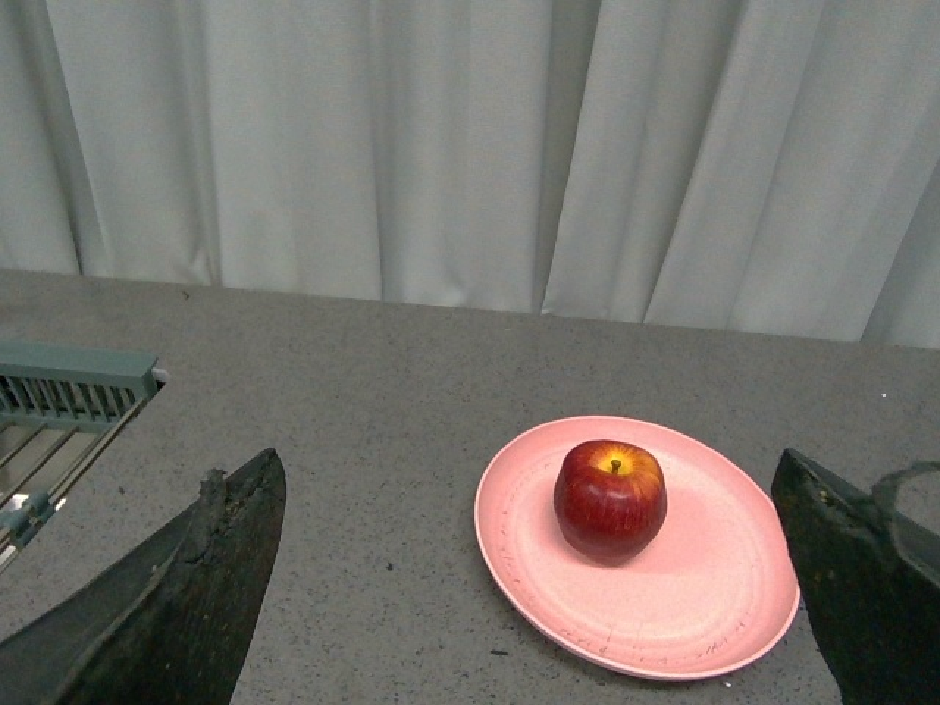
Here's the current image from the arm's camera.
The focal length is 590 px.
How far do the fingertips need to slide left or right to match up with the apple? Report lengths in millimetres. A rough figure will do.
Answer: 81 millimetres to the right.
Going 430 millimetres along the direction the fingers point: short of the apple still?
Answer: No.
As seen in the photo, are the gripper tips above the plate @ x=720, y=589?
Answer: Yes.
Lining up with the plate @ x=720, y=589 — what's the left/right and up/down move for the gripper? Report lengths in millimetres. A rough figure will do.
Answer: 163 millimetres to the right, 270 millimetres down.
